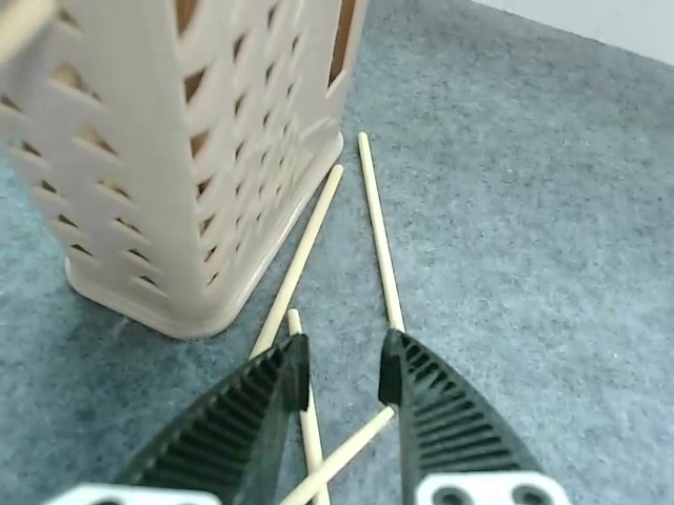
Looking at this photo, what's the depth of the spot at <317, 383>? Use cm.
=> roughly 18.9 centimetres
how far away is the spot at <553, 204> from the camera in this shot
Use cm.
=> roughly 27.8 centimetres
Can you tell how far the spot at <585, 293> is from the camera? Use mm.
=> roughly 240 millimetres
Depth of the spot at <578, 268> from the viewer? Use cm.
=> roughly 25.0 centimetres
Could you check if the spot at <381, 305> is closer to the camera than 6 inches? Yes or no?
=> no
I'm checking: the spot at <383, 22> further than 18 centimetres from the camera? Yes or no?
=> yes
